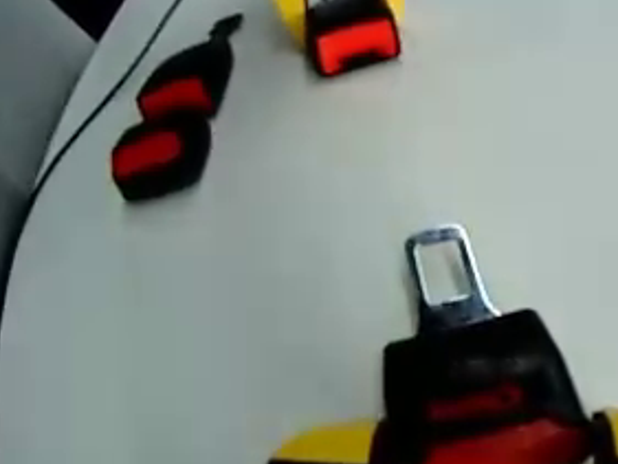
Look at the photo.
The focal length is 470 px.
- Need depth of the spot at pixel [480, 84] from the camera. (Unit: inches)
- 8.5 in
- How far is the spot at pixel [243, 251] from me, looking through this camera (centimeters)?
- 19.7 cm
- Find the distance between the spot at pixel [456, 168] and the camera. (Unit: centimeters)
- 18.5 cm
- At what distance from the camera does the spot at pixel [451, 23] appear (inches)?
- 10.3 in
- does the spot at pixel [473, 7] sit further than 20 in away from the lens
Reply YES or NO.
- NO
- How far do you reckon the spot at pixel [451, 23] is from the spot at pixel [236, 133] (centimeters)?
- 14.9 cm
